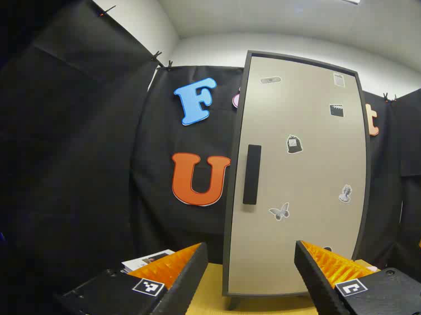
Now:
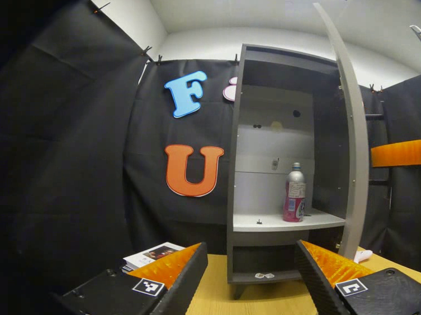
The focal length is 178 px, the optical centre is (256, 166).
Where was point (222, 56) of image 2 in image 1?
[233, 62]
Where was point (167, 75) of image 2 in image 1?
[177, 81]
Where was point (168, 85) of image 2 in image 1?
[177, 92]
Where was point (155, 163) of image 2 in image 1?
[162, 170]
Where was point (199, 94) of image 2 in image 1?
[208, 102]
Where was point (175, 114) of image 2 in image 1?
[184, 122]
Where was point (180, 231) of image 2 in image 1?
[184, 239]
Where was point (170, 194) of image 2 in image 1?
[176, 202]
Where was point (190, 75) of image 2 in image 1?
[199, 82]
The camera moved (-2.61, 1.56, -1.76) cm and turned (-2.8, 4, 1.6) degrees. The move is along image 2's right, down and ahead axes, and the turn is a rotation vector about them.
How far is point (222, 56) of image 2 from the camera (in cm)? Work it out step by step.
Match in image 1: (233, 62)
Lens distortion: too large to triangulate
Depth ≈ 102.8 cm
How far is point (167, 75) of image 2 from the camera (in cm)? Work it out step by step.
Match in image 1: (177, 81)
Lens distortion: too large to triangulate
Depth ≈ 92.2 cm
